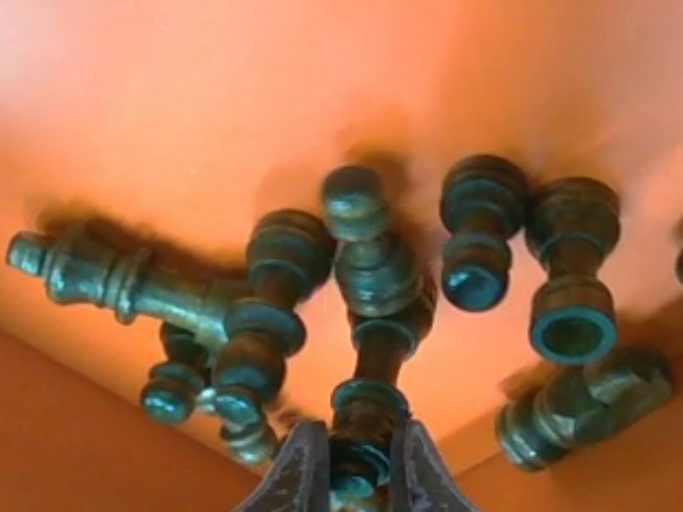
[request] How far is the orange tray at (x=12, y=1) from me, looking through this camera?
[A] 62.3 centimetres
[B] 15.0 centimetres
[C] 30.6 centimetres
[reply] B
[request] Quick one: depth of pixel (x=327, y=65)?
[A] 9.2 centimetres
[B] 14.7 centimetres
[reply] B
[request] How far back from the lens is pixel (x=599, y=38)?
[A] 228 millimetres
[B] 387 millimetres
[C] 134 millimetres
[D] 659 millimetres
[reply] C
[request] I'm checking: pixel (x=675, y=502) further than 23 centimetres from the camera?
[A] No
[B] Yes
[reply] A
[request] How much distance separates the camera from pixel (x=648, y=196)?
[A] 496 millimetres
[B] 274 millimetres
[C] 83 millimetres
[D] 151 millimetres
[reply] D
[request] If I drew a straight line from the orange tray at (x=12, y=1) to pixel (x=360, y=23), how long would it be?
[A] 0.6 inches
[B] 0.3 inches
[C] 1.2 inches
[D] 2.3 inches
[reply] D
